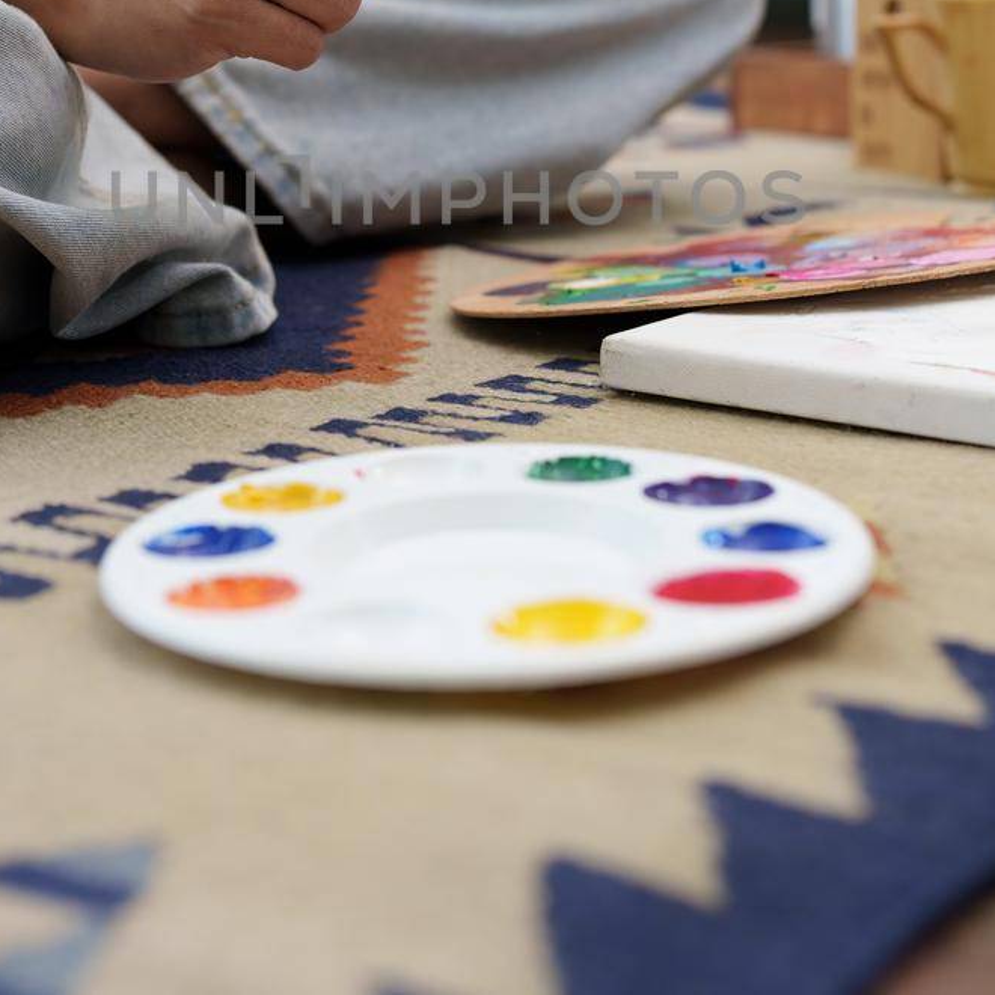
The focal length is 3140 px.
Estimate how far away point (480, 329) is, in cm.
102.6
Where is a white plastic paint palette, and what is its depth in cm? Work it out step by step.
Position in the image: (484, 567)
Opposite edges: (101, 581), (875, 552)
Size in the image = √((875 - 101)² + (581 - 552)²) = 775 px
True size ≈ 19.3 cm
Depth = focal length · true size / size in the image = 3140 · 19.3 / 775 = 78.2 cm
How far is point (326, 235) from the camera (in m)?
1.152
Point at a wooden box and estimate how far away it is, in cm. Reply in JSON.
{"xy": [914, 134], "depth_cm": 131.6}
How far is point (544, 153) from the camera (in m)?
1.189
